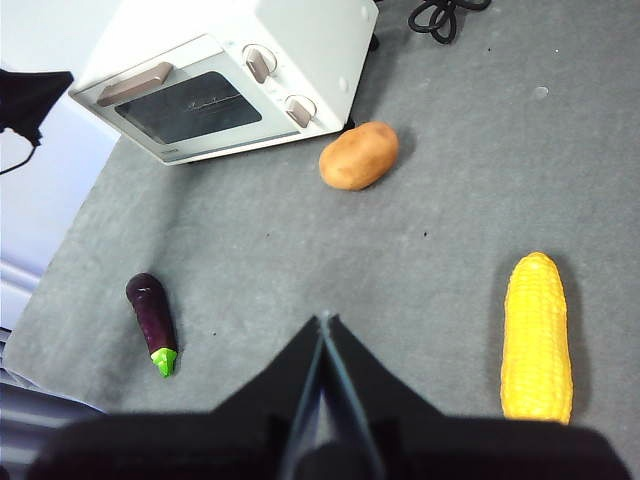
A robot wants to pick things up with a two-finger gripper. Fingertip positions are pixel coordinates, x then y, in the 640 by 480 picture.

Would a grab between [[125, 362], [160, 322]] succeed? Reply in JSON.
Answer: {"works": false, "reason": "finger_hits_object"}

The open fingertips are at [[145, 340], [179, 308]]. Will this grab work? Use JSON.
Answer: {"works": true}

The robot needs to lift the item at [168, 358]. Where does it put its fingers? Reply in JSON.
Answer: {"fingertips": [[142, 337], [181, 308]]}

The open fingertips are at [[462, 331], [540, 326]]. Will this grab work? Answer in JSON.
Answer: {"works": false, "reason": "finger_hits_object"}

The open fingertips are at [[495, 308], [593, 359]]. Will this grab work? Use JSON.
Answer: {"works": true}

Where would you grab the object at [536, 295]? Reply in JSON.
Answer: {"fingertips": [[496, 331], [587, 337]]}

